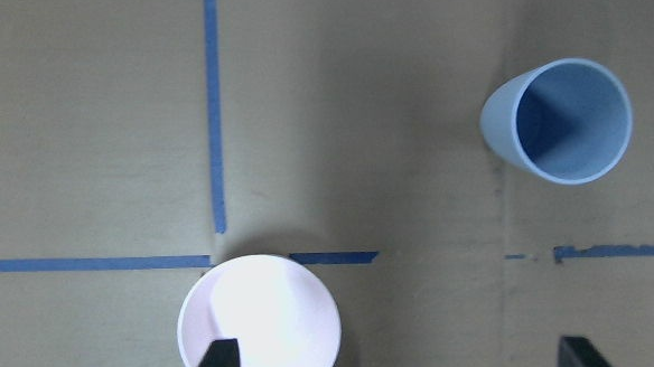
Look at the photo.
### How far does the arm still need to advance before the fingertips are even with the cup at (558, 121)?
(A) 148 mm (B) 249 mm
B

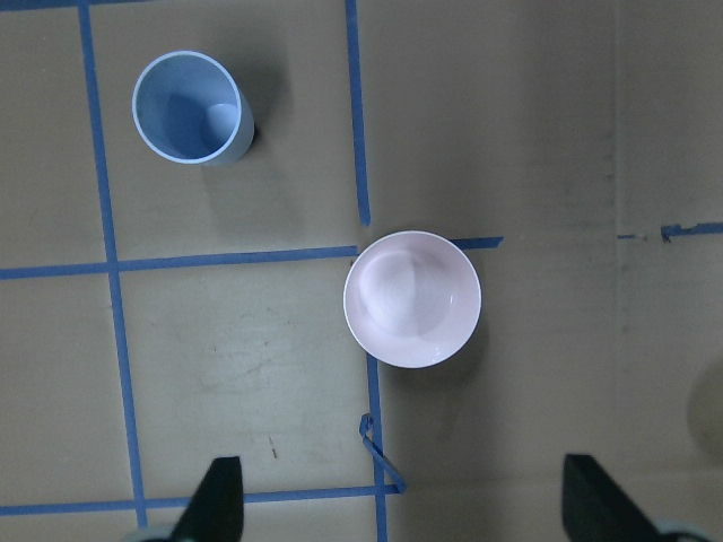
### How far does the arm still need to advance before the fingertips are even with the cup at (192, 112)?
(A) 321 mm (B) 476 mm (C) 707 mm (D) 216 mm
A

